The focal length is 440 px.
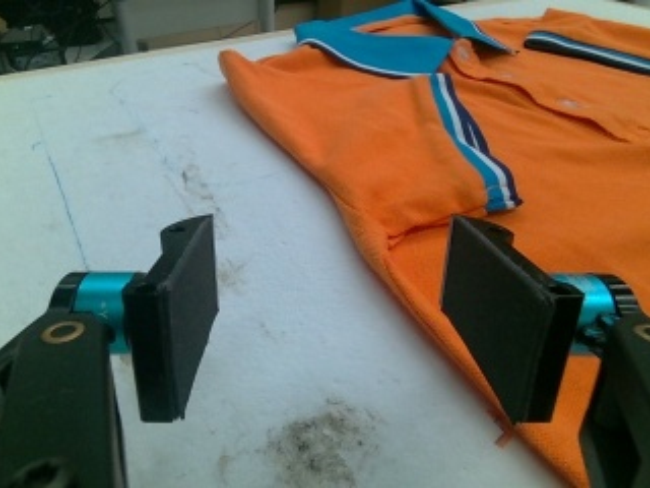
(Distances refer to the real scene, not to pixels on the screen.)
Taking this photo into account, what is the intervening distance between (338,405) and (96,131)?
0.218m

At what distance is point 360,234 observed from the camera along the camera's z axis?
18.6 centimetres

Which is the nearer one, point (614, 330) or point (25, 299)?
point (614, 330)

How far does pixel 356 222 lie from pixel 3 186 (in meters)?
0.174

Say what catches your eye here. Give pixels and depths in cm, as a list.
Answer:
- striped sleeve cuff [476, 153]: 23.1 cm
- orange polo shirt [573, 184]: 23.4 cm
- white mat [15, 204]: 19.6 cm

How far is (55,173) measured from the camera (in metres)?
0.218

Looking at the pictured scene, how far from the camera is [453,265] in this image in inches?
4.07

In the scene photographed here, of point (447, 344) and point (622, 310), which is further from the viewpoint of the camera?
point (447, 344)

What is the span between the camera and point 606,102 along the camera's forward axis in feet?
1.035

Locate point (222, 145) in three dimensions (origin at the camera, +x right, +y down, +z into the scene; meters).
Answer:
(-0.059, -0.056, 0.249)

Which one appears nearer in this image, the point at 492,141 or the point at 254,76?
the point at 492,141

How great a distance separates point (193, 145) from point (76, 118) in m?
0.085

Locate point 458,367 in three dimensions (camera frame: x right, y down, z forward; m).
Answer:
(0.044, 0.041, 0.149)

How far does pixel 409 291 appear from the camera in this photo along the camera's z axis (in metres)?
0.162

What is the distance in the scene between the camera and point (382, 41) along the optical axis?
1.162ft

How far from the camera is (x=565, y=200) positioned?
8.72 inches

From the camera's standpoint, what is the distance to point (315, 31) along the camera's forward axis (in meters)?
0.368

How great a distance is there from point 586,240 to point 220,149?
0.608 ft
